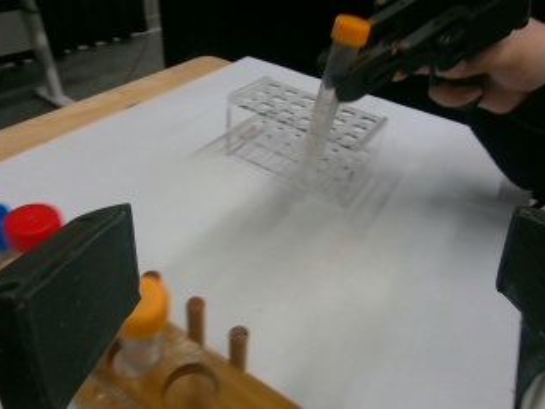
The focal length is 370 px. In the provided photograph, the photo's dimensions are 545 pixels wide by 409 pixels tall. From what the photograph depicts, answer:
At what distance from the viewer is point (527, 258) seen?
7.6cm

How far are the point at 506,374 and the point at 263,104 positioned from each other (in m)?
0.321

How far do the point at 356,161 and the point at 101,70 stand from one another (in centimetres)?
214.0

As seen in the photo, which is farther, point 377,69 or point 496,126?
point 496,126

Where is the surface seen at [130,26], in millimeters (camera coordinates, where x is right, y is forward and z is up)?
(-935, 2455, 1174)

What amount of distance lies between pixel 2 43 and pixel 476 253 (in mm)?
1854

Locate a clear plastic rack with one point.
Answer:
[305,135]

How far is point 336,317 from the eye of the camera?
0.923ft

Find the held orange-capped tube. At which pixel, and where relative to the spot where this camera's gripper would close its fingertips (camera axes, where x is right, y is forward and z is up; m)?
[329,94], offset (0.024, 0.125, 0.079)

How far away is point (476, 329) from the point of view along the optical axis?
28.2 cm

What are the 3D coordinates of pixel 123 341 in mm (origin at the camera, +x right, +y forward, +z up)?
(-56, 141, -52)

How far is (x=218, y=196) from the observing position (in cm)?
37.8

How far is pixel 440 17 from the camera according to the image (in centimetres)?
22.1

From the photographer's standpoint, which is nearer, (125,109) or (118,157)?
(118,157)

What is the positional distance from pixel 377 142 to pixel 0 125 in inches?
68.76

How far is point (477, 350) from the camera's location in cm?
26.9

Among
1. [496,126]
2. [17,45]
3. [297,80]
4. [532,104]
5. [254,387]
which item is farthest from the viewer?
[17,45]

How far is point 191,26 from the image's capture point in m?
1.476

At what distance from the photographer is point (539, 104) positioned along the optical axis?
285 millimetres
